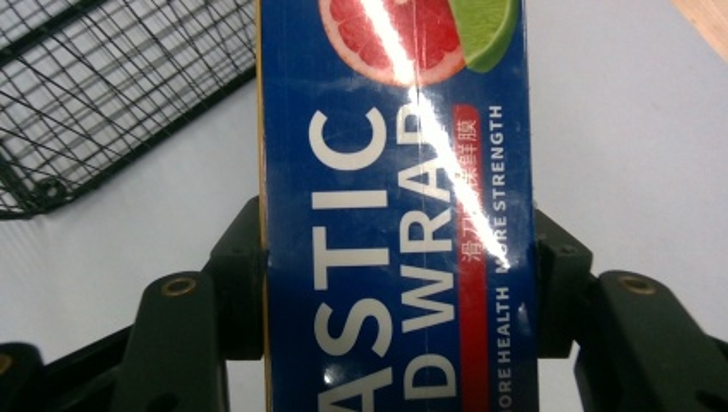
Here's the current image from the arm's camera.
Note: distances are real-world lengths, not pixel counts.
How far do you reckon the spot at column 196, row 107 is from the spot at column 131, row 117? Use a full sentence.
Taking depth into account, the spot at column 196, row 107 and the spot at column 131, row 117 are 40mm apart.

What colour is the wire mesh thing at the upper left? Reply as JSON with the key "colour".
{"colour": "black"}

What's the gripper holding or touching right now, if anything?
A blue plastic food wrap box.

What is the depth value of the box @ column 395, row 206? Use a full sentence.
Seen from the camera, the box @ column 395, row 206 lies at a depth of 77mm.

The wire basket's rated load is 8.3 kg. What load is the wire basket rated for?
The wire basket is rated for 8.3 kg.

Which is further into the scene, the spot at column 385, row 181 or the spot at column 651, row 33? Use a full sentence.
Between the spot at column 385, row 181 and the spot at column 651, row 33, the more distant from the lens is the spot at column 651, row 33.

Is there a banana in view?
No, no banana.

Let me know the depth of the spot at column 196, row 107. Use a full sentence.
The spot at column 196, row 107 appears at a camera distance of 218mm.

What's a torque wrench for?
It tightens a bolt or nut to a set torque.

